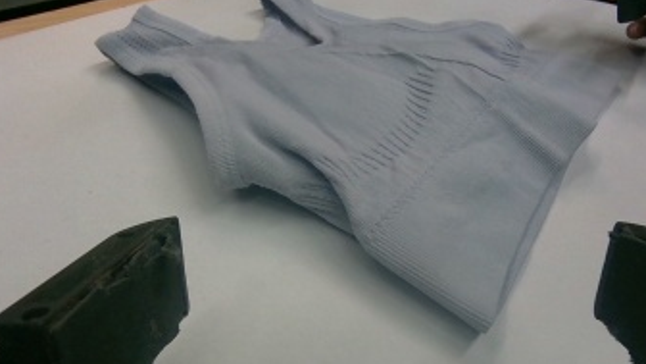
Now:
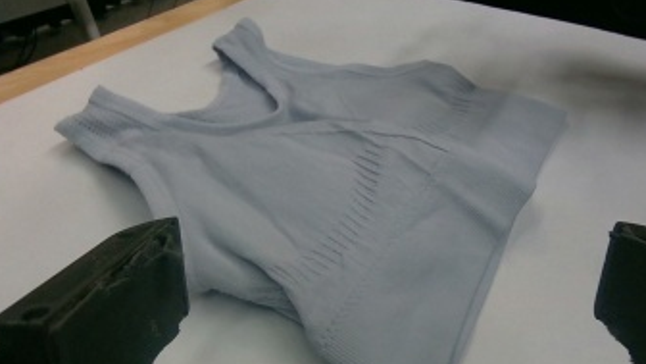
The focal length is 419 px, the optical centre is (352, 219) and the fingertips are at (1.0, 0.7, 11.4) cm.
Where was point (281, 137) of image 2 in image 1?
[330, 55]
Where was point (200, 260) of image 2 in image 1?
[242, 148]
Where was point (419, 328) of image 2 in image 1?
[474, 240]
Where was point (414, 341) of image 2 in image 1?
[468, 250]
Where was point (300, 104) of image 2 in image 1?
[345, 43]
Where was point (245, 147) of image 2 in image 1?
[292, 58]
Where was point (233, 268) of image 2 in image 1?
[277, 159]
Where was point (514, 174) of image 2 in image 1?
[574, 110]
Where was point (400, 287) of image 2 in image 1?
[454, 198]
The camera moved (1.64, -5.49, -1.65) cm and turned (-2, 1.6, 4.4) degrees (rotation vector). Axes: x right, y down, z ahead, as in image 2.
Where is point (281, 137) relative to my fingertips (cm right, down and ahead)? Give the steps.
In image 1: (330, 55)
Lens distortion: small
Corrected for the turn = (330, 55) rotated by (2, -1.6, -4.4) degrees = (305, 40)
Parallax in y = 40 - 137 = -97 px
Pixels from centre = 40 - 219 = -179 px
Depth = (focal length · move down - pixels from centre · move ahead) / parallax = (419 · (-5.49) - (-179) · (-1.65)) / (-97) = (-2300.31 - 295.35) / (-97) = -2595.66 / (-97) = 26.8 cm
Right of the camera = (x - centre x) · depth / focal length = (281 - 352) · 26.8 / 419 = -4.5 cm
Down from the camera = (y - centre y) · depth / focal length = (137 - 219) · 26.8 / 419 = -5.2 cm
From the fingertips = (right, down, depth) - fingertips = (-4.5, -5.2, 26.8) - (1.0, 0.7, 11.4) = (-5.5, -5.9, 15.4) cm
Between the fingers? no
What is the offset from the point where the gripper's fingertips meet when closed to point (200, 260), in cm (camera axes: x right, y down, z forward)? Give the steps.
In image 1: (242, 148)
Lens distortion: small
Corrected for the turn = (242, 148) rotated by (2, -1.6, -4.4) degrees = (223, 141)
Parallax in y = 141 - 260 = -119 px
Pixels from centre = 141 - 219 = -78 px
Depth = (focal length · move down - pixels from centre · move ahead) / parallax = (419 · (-5.49) - (-78) · (-1.65)) / (-119) = (-2300.31 - 128.7) / (-119) = -2429.01 / (-119) = 20.4 cm
Right of the camera = (x - centre x) · depth / focal length = (200 - 352) · 20.4 / 419 = -7.4 cm
Down from the camera = (y - centre y) · depth / focal length = (260 - 219) · 20.4 / 419 = 2.0 cm
From the fingertips = (right, down, depth) - fingertips = (-7.4, 2.0, 20.4) - (1.0, 0.7, 11.4) = (-8.4, 1.3, 9.0) cm
Between the fingers? no
